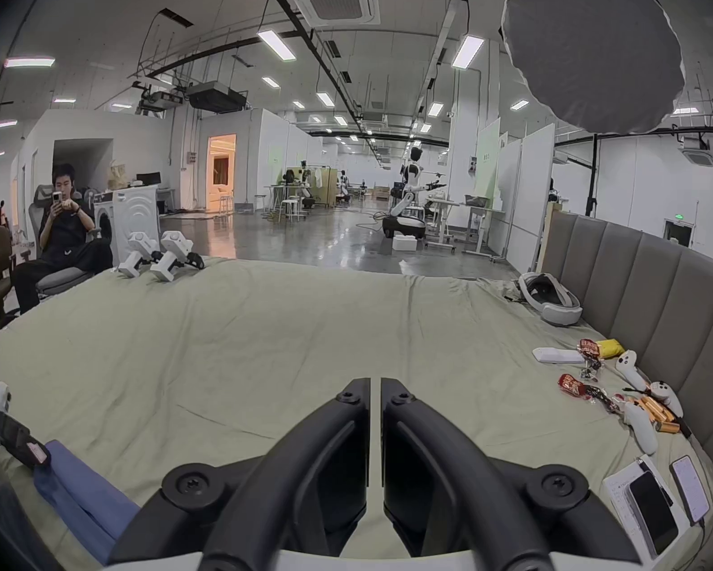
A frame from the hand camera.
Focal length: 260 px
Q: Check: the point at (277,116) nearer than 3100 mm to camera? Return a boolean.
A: False
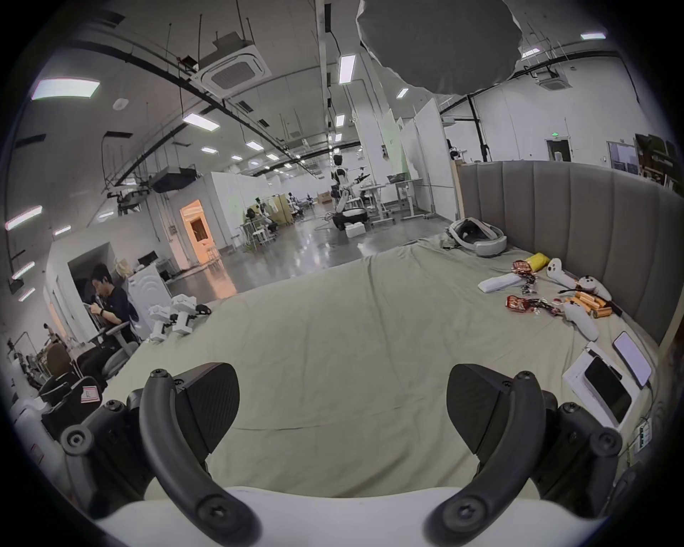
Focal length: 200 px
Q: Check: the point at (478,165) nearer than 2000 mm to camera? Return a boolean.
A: True
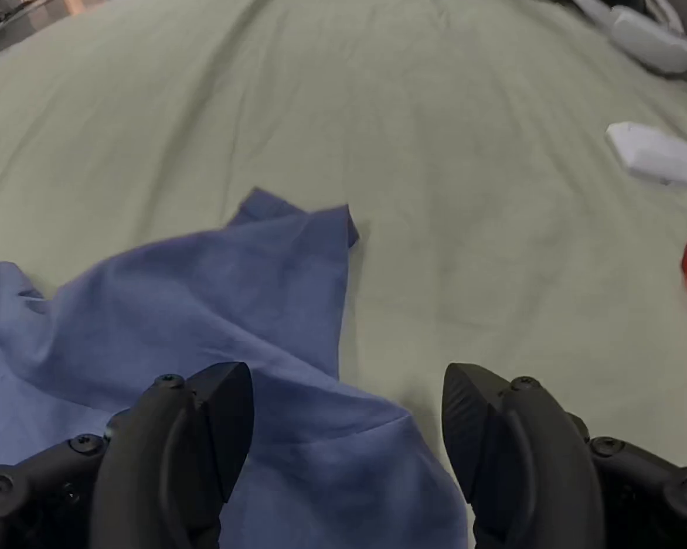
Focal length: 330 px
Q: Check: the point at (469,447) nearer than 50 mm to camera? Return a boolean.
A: False
